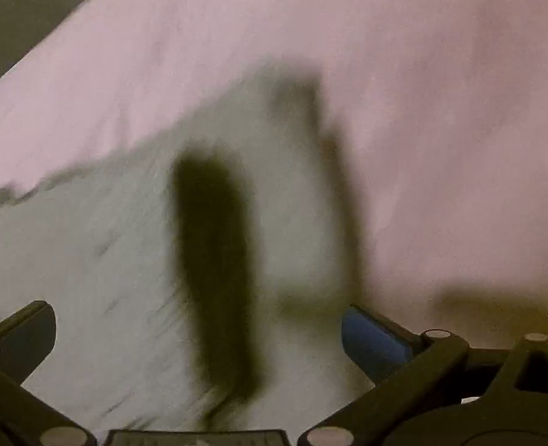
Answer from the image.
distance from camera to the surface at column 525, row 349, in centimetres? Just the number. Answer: 8.3
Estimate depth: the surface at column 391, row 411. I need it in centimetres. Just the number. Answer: 6.8
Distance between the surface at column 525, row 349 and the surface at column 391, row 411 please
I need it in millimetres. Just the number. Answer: 37
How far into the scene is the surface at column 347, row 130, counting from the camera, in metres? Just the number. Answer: 0.258
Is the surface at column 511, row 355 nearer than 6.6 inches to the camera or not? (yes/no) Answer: yes
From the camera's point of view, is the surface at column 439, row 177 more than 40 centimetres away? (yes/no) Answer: no
